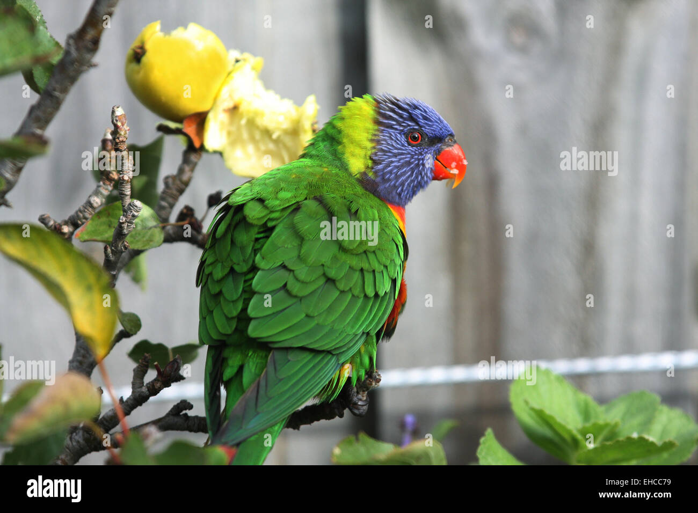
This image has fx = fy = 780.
1. How wide is the bare twig @ (123, 195), so I know how far to open the claw? [mm]
10 mm
2. I'd like the distance from the camera to the tree branch @ (111, 419). [mm]
354 mm
3. Straight-line distance, the green leaf @ (386, 453) to the tree branch @ (111, 419)? [mm]
130 mm
